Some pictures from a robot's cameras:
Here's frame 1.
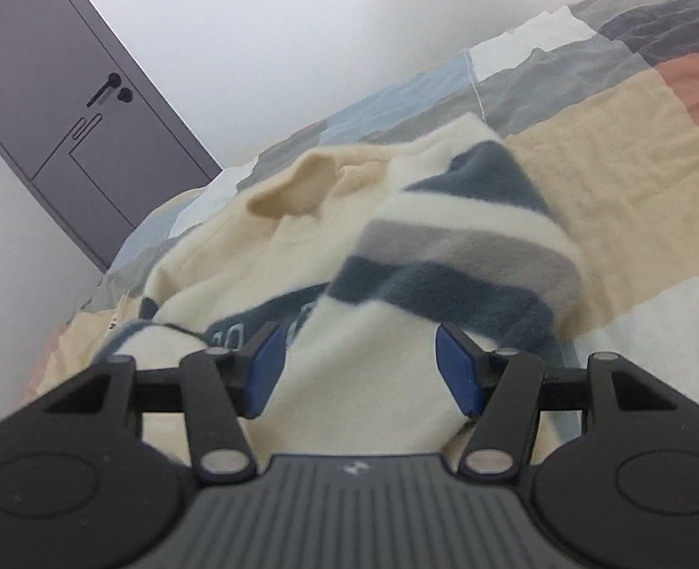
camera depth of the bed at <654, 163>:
27.2 centimetres
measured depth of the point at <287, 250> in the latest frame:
45.7 centimetres
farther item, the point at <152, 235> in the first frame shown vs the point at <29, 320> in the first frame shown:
the point at <29, 320> in the first frame shown
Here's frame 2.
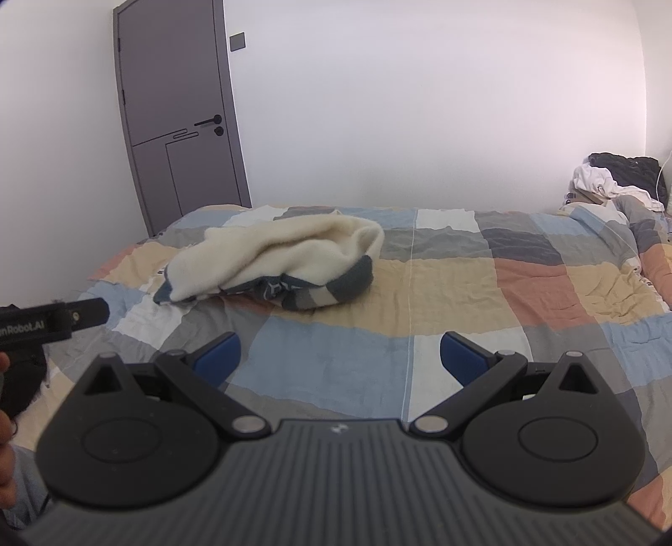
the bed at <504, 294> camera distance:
51.7 centimetres
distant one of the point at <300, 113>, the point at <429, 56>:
the point at <300, 113>
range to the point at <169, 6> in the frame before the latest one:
102.2 centimetres
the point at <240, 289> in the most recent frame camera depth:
58.1 centimetres
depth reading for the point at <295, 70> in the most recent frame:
121.3 centimetres
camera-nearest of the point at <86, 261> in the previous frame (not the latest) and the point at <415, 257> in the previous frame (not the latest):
the point at <415, 257> in the previous frame (not the latest)
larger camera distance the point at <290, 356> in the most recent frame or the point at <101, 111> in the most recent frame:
the point at <101, 111> in the most recent frame
